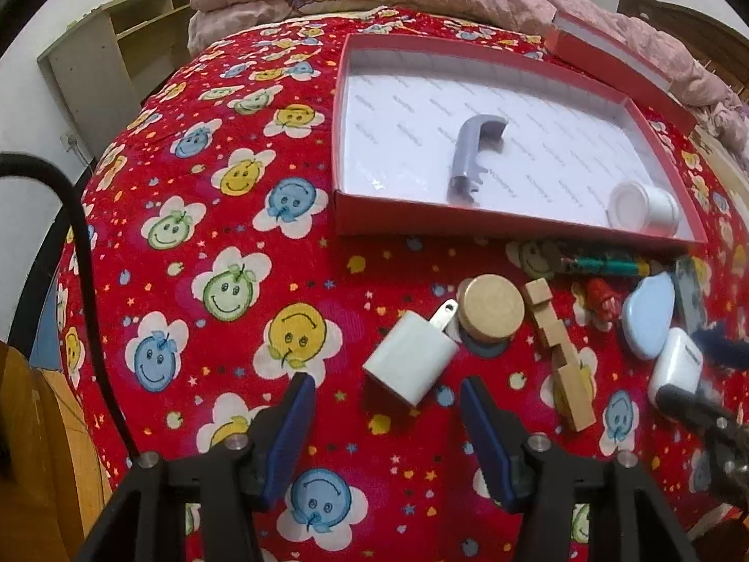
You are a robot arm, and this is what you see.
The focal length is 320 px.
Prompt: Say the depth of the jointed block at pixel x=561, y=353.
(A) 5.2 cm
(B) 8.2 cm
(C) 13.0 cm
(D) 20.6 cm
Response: (C) 13.0 cm

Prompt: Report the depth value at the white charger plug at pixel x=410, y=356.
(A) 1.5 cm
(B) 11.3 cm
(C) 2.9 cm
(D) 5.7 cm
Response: (B) 11.3 cm

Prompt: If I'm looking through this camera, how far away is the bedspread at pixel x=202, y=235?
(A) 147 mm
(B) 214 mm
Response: (A) 147 mm

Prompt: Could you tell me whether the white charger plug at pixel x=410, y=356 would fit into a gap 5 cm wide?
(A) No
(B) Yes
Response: (B) Yes

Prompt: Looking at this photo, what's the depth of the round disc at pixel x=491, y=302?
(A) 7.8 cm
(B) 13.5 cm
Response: (B) 13.5 cm

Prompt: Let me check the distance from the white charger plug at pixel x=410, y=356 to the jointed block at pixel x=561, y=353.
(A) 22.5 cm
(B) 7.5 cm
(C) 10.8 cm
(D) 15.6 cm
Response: (B) 7.5 cm

